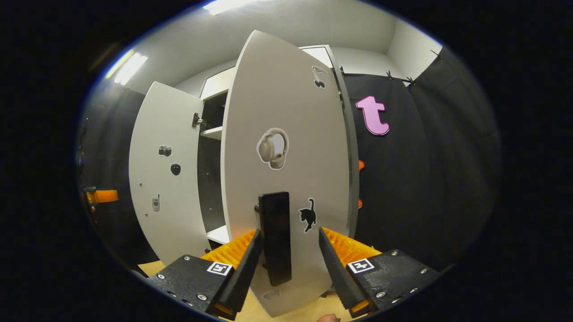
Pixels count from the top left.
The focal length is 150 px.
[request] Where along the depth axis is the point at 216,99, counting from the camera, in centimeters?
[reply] 46.2
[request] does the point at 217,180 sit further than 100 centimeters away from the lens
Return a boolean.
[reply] false
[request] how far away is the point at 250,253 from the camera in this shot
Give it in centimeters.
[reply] 9.2
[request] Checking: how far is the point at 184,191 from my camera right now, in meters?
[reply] 0.375
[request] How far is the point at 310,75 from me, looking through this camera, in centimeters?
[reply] 22.7
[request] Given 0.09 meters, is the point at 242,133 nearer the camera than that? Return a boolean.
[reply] false
